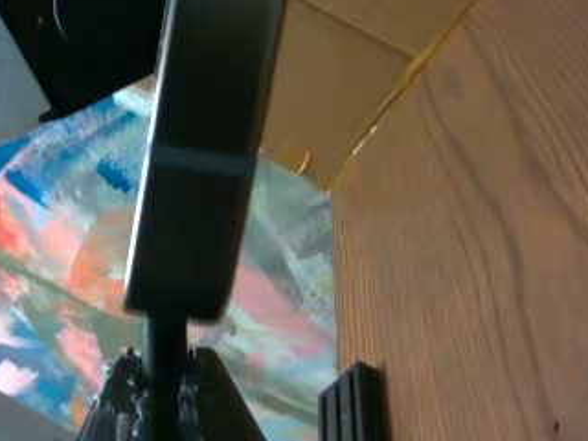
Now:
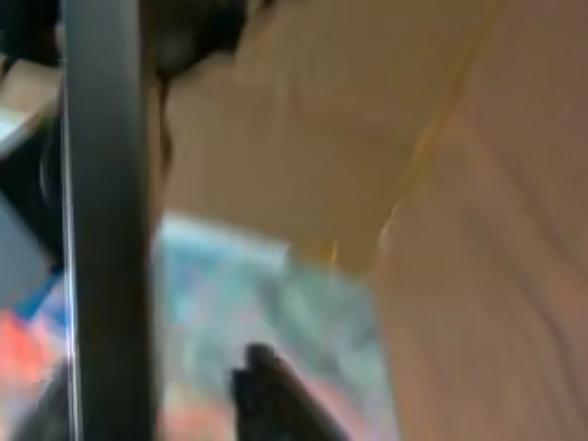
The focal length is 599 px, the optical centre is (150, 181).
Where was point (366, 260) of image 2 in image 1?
[335, 172]
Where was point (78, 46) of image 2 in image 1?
moved
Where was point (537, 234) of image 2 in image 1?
[520, 164]
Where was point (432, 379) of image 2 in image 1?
[380, 289]
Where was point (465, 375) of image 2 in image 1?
[414, 289]
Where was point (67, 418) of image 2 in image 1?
on the gripper
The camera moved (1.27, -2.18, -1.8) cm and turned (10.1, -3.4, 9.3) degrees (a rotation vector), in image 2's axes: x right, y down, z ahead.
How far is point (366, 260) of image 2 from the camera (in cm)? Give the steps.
In image 1: (335, 172)
Lens distortion: small
With the camera's turn undone = (335, 172) rotated by (-10.1, 3.4, -9.3) degrees = (381, 245)
Parallax in x = 381 - 366 = 15 px
Pixels from centre = 381 - 150 = 231 px
Depth = (focal length × move right - pixels from centre × move ahead) / parallax = (599 × 1.27 - 231 × (-1.8)) / 15 = (760.73 - (-415.8)) / 15 = 1176.53 / 15 = 78.4 cm
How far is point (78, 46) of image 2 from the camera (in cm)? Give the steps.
In image 1: it moved, so can't triangulate
Depth by eye ≈ 7.6 cm
